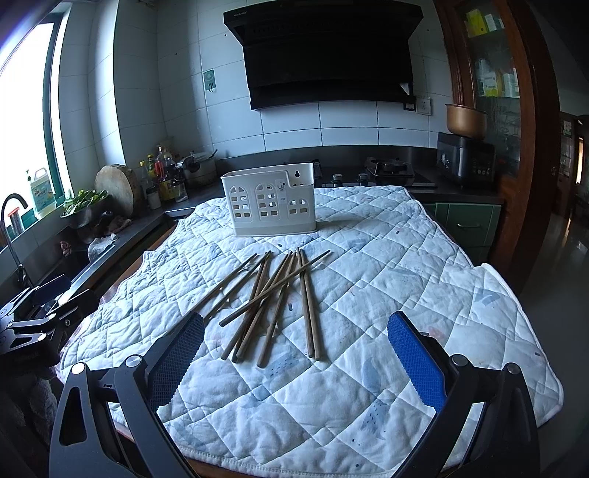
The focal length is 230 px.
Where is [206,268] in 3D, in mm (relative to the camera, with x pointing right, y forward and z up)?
(-167, 412, -35)

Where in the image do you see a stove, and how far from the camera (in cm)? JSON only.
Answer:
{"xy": [390, 171], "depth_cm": 92.1}

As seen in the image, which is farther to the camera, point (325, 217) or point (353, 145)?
point (353, 145)

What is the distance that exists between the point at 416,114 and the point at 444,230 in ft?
3.20

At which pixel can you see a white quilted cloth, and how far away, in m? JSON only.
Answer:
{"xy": [387, 265], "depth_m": 0.362}

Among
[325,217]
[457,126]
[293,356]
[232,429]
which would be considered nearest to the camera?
[232,429]

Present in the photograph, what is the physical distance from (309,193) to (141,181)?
39.10 inches

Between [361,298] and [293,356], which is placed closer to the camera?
[293,356]

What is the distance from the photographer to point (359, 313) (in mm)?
281

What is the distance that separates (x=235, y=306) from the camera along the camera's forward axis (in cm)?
32.3

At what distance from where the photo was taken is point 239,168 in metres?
1.26

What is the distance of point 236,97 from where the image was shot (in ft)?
3.47

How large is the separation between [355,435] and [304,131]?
1.30m

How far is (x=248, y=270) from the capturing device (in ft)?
1.30

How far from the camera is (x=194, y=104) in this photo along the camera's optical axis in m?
1.08

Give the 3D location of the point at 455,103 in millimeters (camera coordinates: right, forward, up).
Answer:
(961, 870, 875)

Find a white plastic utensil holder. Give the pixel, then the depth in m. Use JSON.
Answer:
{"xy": [271, 204], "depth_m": 0.463}

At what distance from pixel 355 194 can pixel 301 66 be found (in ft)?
2.62

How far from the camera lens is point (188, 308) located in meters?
0.32

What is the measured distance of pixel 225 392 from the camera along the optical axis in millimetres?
200
